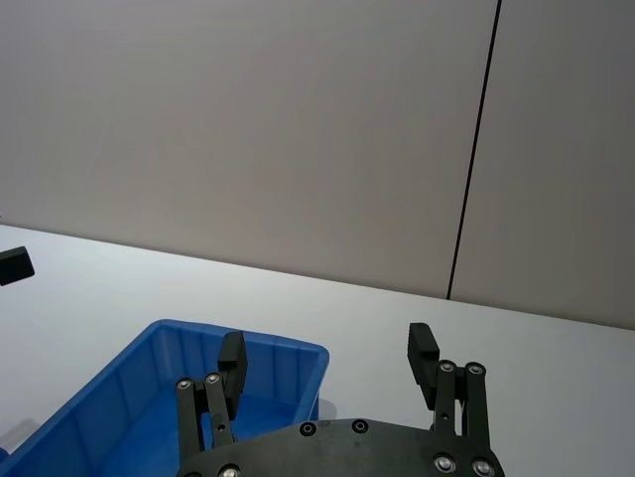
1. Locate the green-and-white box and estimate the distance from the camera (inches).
I can't spot any green-and-white box.
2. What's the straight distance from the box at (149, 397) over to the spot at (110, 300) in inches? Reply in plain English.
Going straight from the box at (149, 397) to the spot at (110, 300) covers 8.9 inches.
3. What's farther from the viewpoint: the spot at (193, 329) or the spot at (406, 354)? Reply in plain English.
From the camera's viewpoint, the farther of the spot at (193, 329) and the spot at (406, 354) is the spot at (406, 354).
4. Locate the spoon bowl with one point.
This photo doesn't show any spoon bowl.
